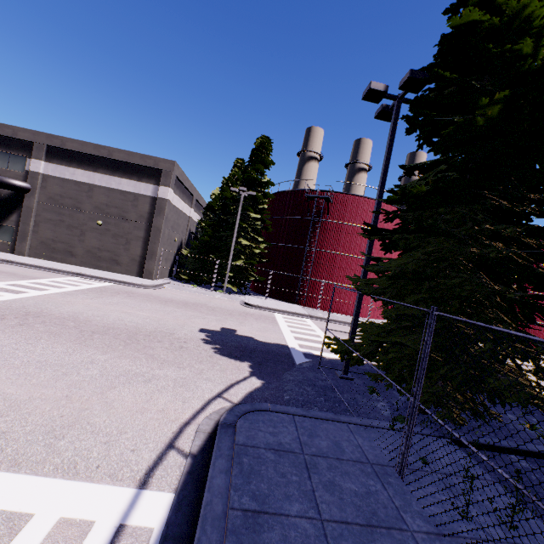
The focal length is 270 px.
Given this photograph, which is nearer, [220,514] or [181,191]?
[220,514]

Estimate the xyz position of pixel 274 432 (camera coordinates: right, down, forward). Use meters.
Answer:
(0.06, 3.14, 5.33)

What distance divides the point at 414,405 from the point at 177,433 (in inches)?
172

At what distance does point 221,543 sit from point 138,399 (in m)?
3.80

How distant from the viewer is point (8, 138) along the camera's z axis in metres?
23.7

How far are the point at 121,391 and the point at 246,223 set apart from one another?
23.3m

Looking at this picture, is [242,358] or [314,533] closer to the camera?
[314,533]

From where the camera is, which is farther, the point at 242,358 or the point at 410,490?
the point at 242,358

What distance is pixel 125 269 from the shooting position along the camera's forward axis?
2467cm

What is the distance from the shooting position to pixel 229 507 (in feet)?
11.6

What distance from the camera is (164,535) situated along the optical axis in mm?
3207

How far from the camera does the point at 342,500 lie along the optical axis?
3992mm

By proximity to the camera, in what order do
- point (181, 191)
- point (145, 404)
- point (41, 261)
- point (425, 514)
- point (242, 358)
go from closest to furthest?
point (425, 514) → point (145, 404) → point (242, 358) → point (41, 261) → point (181, 191)

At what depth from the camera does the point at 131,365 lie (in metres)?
7.61

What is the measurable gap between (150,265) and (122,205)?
234 inches

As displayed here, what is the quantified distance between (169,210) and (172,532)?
25.4m

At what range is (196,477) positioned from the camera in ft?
13.6

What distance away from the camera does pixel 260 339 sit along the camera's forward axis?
12820 mm

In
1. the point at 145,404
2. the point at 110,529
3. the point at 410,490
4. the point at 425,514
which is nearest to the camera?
the point at 110,529

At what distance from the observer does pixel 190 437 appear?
511 cm

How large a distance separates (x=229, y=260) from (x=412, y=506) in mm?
25076

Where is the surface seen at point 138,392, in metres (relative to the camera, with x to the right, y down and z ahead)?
(-3.10, 2.78, 6.30)

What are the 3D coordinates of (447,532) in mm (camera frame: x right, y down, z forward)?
(2441, 3624, 3783)
